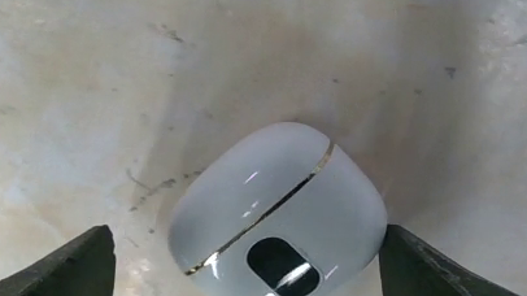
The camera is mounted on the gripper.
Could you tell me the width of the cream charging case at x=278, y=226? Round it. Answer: about 5 centimeters
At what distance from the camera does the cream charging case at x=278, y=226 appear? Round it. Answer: about 13 centimeters
